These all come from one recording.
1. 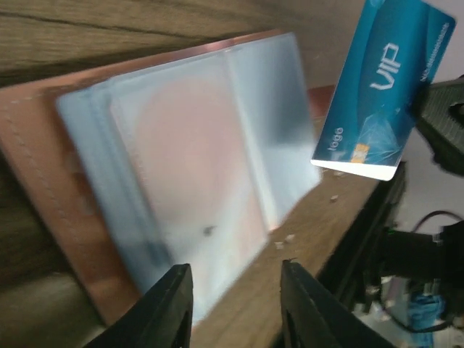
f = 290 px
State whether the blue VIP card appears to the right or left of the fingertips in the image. right
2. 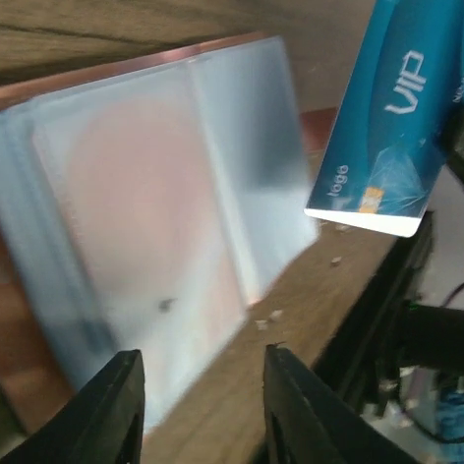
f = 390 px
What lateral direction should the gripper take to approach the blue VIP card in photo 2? right
